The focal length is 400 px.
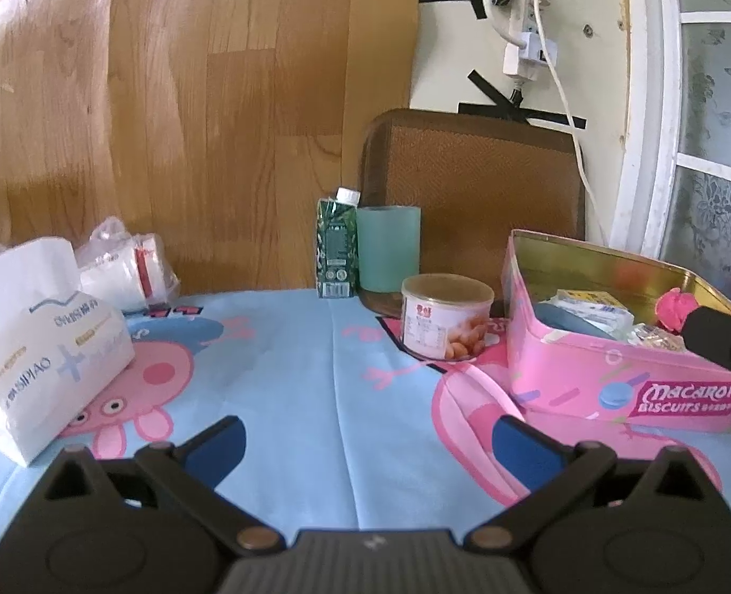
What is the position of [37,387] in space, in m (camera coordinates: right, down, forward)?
(-0.228, 0.057, 0.197)

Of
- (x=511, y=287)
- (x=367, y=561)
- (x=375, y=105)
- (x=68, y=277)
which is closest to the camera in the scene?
(x=367, y=561)

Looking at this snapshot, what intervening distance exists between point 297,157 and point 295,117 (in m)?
0.055

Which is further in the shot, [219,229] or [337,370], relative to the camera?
[219,229]

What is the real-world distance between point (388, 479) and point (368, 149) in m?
0.413

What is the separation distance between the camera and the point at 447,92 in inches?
19.54

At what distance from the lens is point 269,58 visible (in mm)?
427

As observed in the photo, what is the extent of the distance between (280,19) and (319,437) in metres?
0.483

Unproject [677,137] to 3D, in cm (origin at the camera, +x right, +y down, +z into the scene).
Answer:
(53.3, -29.1, 48.1)

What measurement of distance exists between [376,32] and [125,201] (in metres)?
0.407

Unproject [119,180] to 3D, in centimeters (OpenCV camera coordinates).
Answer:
(-34.4, -16.9, 45.8)

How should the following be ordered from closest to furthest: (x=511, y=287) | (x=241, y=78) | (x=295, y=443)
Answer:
(x=295, y=443)
(x=511, y=287)
(x=241, y=78)

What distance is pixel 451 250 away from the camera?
0.555 metres

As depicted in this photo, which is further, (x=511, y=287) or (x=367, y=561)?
(x=511, y=287)

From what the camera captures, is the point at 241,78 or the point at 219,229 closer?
the point at 241,78

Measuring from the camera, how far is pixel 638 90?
1.645 feet

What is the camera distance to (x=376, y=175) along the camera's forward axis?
50.9 cm

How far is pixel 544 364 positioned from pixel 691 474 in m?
0.204

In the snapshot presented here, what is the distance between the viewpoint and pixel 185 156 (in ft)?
1.525

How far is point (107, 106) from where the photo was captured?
411mm

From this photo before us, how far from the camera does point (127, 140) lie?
43.8 centimetres

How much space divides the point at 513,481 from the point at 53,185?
662 millimetres

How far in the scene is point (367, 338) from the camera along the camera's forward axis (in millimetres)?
375
